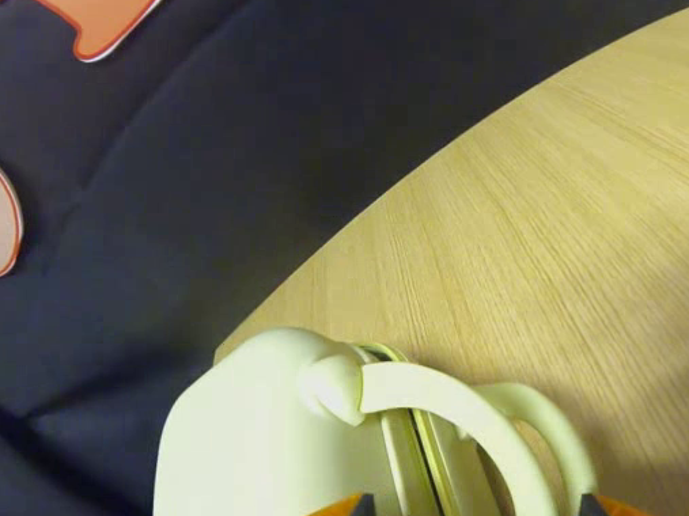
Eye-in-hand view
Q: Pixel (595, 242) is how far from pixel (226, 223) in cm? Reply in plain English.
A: The estimated distance from pixel (595, 242) to pixel (226, 223) is 38.4 cm.
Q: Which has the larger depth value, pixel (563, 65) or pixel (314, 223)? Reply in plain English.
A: Depth comparison of pixel (563, 65) and pixel (314, 223): the farther is pixel (314, 223).
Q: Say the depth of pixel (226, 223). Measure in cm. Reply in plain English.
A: Pixel (226, 223) is at a depth of 49.1 cm.
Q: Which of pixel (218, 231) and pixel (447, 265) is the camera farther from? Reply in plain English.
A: Depth comparison of pixel (218, 231) and pixel (447, 265): the farther is pixel (218, 231).
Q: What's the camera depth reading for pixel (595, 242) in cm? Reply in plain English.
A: From the lens, pixel (595, 242) is about 28.4 cm away.
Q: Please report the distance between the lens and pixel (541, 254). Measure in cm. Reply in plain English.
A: Pixel (541, 254) lies at roughly 32.2 cm from the camera.
